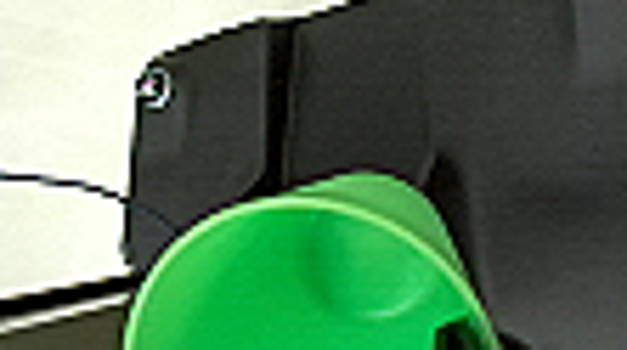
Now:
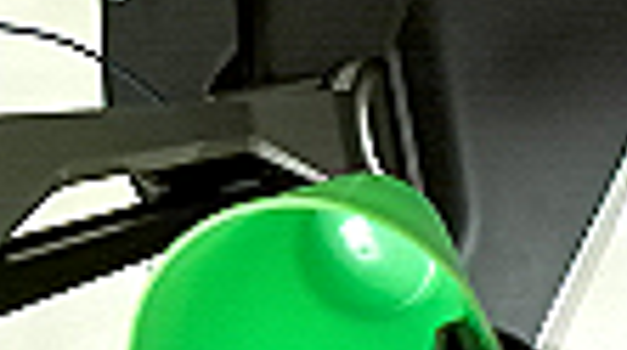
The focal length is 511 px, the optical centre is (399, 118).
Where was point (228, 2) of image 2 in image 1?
[260, 125]
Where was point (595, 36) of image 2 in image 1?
out of view
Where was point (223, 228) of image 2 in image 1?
on the gripper
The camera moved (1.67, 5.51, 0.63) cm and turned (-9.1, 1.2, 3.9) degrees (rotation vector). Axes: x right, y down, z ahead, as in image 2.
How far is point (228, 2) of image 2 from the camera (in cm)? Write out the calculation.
Match in image 1: (260, 125)
Lens distortion: small
Corrected for the turn = (260, 125) rotated by (9.1, -1.2, -3.9) degrees = (245, 53)
Shift in y = 53 - 2 = 51 px
Pixels from centre = 53 - 118 = -65 px
Depth = (focal length * move down - pixels from centre * move ahead) / shift = (511 * 5.51 - (-65) * 0.63) / 51 = (2815.61 - (-40.95)) / 51 = 2856.56 / 51 = 56.0 cm
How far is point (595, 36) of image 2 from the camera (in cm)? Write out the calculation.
Match in image 1: out of view, so can't triangulate
Estimated depth ~ 38.4 cm
